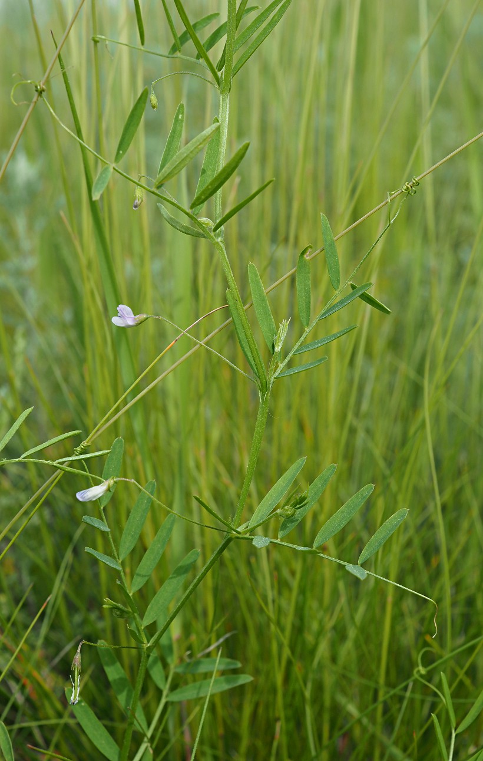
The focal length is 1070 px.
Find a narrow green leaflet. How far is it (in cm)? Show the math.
Position in the image: (208, 164)
Edge pixels: (195, 213), (218, 119)
Apparent size = sqrt((218 - 195)^2 + (213 - 119)^2) = 97 px
Actual size ≈ 1.8 cm
Depth = focal length * actual size / apparent size = 1070 * 1.8 / 97 = 19.9 cm
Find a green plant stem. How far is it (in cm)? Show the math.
Position in the image: (252, 455)
Edge pixels: (235, 527), (268, 391)
Apparent size = sqrt((268 - 235)^2 + (527 - 391)^2) = 140 px
Actual size ≈ 2.6 cm
Depth = focal length * actual size / apparent size = 1070 * 2.6 / 140 = 19.9 cm
